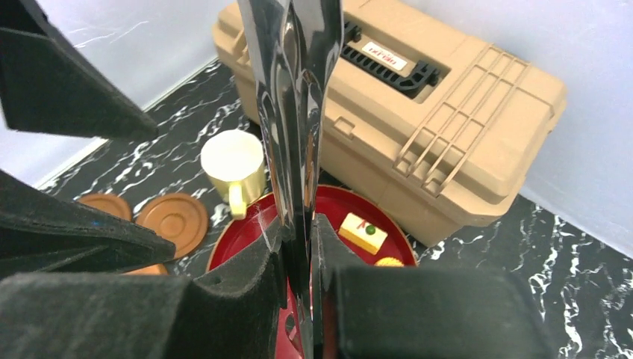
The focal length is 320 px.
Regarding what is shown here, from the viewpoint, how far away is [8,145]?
19.73 inches

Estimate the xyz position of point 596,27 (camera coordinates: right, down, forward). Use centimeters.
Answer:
(33.1, -18.4, 38.0)

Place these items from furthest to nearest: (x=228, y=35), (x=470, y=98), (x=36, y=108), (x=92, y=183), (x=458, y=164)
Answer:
(x=92, y=183) > (x=228, y=35) > (x=470, y=98) > (x=458, y=164) > (x=36, y=108)

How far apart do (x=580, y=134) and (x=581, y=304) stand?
25.3cm

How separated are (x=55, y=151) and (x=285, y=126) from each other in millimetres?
650

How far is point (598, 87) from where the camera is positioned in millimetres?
414

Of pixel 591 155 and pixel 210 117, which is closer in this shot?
pixel 591 155

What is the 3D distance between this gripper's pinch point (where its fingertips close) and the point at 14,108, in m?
0.168

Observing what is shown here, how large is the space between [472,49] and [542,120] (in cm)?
12.5

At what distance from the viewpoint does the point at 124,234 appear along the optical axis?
134 millimetres

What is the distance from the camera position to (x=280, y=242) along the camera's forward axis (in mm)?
106

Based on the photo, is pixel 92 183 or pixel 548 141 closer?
pixel 548 141

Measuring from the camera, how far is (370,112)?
14.44 inches

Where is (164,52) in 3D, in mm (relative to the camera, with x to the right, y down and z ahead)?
(-302, -257, 635)

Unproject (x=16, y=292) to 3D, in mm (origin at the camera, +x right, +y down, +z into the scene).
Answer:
(-30, 11, 32)

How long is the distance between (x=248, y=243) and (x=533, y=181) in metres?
0.490

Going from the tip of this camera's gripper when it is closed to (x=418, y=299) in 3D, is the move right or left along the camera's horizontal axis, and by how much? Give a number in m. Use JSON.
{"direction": "right", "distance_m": 0.018}

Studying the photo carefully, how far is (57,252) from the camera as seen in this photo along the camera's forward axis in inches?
4.65

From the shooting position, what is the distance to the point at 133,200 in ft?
1.709

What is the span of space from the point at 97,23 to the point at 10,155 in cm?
25.1

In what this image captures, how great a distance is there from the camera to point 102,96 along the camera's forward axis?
18.5cm

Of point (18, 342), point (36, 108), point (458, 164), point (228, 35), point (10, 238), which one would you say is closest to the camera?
point (18, 342)

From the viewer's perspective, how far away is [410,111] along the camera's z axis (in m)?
0.358

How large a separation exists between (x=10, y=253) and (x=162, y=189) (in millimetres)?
456

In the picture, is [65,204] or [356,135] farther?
[356,135]

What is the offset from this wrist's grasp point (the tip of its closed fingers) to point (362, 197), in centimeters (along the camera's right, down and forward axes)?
(8.0, 0.5, 36.6)

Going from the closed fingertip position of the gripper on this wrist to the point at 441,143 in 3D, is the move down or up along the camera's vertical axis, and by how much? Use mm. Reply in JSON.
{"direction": "up", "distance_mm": 59}
